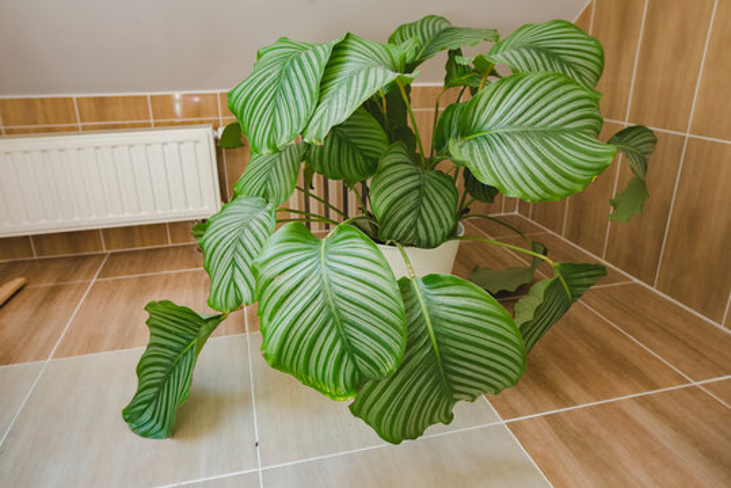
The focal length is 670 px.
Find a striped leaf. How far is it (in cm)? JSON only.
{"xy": [330, 309], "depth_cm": 96.4}
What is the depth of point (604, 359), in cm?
143.0
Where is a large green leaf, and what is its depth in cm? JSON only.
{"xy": [442, 358], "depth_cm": 100.5}
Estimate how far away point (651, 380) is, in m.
1.36
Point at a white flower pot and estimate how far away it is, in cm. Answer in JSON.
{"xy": [423, 258], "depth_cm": 127.8}
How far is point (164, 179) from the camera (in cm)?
191.4
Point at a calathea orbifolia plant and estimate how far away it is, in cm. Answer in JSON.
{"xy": [400, 208], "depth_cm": 113.1}
